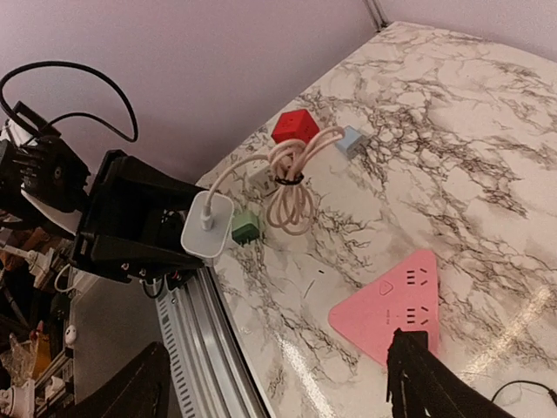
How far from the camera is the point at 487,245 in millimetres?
280

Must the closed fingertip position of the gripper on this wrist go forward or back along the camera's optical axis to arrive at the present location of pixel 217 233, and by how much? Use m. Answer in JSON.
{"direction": "forward", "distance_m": 0.094}

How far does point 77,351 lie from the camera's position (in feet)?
2.040

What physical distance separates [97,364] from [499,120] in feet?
2.968

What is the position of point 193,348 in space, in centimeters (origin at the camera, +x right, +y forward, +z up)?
(-12.3, 42.9, -22.3)

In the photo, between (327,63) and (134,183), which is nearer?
(134,183)

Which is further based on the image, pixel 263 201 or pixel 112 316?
pixel 112 316

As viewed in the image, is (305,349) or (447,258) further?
(305,349)

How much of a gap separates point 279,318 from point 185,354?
18.0cm

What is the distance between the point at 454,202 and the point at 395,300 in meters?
0.155

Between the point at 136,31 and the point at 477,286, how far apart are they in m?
0.735

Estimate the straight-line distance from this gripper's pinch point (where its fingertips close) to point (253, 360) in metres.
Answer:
0.316

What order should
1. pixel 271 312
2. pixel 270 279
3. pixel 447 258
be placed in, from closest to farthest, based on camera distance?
pixel 447 258
pixel 271 312
pixel 270 279

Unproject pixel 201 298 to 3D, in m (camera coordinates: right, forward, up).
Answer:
(-0.120, 0.487, -0.155)

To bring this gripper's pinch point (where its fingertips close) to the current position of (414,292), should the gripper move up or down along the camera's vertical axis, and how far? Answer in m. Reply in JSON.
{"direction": "down", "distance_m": 0.035}

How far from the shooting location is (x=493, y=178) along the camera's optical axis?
31.3cm

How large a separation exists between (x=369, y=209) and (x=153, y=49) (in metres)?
0.548

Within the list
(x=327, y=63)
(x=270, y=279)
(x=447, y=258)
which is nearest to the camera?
(x=447, y=258)

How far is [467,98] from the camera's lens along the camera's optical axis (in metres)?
0.398

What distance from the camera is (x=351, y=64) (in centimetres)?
63.5

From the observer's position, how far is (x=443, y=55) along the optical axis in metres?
0.481

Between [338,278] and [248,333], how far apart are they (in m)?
0.149

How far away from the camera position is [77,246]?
0.194 m

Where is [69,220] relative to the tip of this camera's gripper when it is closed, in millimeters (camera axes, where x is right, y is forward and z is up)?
(-155, 99, 41)

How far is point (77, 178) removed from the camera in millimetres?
176

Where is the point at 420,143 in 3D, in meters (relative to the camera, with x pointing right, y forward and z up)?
(0.226, 0.411, 0.096)

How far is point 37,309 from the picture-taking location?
1039 millimetres
